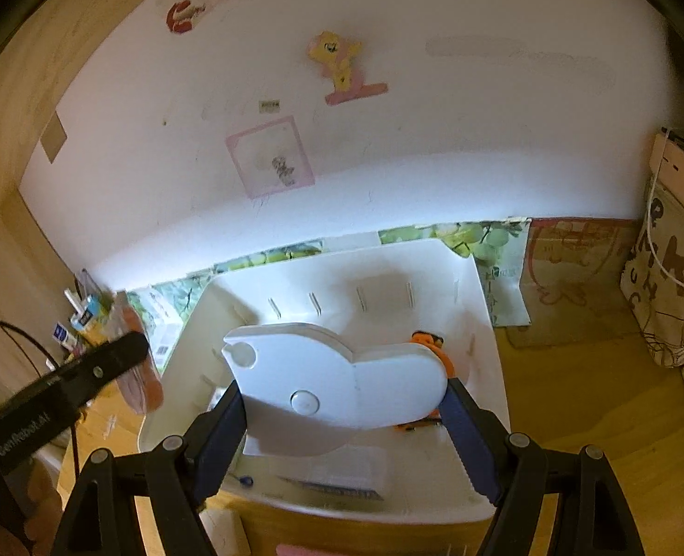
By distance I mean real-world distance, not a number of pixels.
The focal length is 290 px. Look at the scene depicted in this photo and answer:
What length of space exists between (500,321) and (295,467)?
254 millimetres

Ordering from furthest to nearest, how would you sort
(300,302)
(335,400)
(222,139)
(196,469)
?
(300,302)
(222,139)
(335,400)
(196,469)

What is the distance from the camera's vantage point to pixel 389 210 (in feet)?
0.854

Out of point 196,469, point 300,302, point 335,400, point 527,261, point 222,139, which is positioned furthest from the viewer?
point 300,302

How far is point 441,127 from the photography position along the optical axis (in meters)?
0.199

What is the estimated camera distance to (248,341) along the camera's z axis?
0.304ft

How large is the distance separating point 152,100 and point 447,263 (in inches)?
13.75

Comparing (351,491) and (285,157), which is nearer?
(351,491)

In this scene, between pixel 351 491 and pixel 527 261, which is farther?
pixel 527 261

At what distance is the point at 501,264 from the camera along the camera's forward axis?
0.276 m

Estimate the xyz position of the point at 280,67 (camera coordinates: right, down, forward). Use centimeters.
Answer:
(-5.0, -17.0, 18.1)

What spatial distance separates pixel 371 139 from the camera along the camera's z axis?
0.218 m

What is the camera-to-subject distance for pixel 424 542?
0.143 metres

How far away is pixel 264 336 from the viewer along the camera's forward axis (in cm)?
9.2

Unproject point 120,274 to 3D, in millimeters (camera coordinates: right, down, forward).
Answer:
(-382, -15, 387)

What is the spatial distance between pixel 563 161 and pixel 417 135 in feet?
0.457

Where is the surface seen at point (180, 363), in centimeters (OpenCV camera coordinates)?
(-17.7, 9.0, 26.7)

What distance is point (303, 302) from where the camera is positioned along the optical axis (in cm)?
35.1

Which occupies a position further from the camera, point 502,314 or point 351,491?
point 502,314

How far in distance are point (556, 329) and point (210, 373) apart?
0.399 m

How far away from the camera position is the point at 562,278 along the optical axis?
268 mm

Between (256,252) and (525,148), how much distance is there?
0.296m

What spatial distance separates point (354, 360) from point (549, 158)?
9.68 inches
